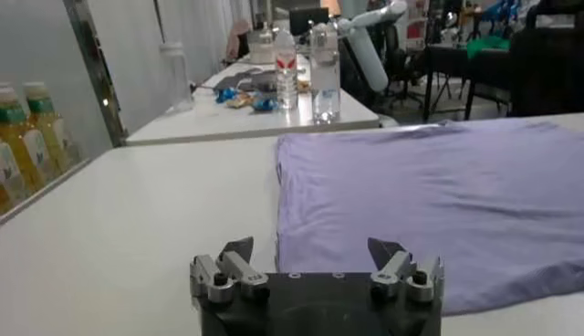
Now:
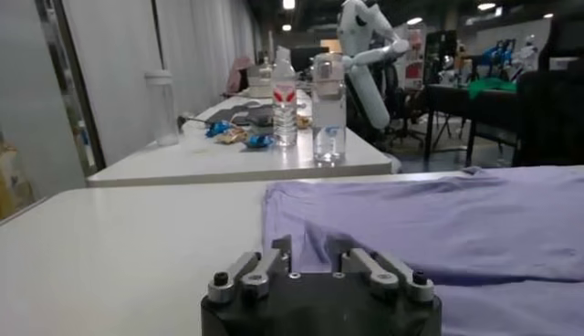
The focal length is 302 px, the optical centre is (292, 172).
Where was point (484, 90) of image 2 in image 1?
[482, 50]
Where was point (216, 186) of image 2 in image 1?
[233, 142]
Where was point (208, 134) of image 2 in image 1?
[218, 100]
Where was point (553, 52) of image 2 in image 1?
[545, 9]
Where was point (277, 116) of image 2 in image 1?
[280, 82]
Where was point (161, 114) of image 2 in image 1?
[176, 83]
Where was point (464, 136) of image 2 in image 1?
[463, 96]
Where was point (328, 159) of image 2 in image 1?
[325, 118]
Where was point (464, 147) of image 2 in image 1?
[463, 107]
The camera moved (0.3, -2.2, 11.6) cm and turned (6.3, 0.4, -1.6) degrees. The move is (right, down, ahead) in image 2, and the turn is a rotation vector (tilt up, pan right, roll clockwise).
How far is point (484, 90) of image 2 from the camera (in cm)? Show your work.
In image 1: (482, 50)
Lens distortion: small
Corrected for the turn = (482, 50) rotated by (-6.3, -0.4, 1.6) degrees = (475, 93)
Disparity in x = 475 - 484 = -9 px, too small to triangulate
Estimated depth: about 215.8 cm
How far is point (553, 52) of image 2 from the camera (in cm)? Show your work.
In image 1: (545, 9)
Lens distortion: small
Corrected for the turn = (545, 9) rotated by (-6.3, -0.4, 1.6) degrees = (533, 57)
Disparity in x = 533 - 553 = -20 px
Pixels from centre = 533 - 292 = 241 px
Depth = (focal length * move right - pixels from centre * move ahead) / disparity = (302 * 0.3 - 241 * 11.6) / (-20) = (90.6 - 2795.6) / (-20) = -2705 / (-20) = 135.2 cm
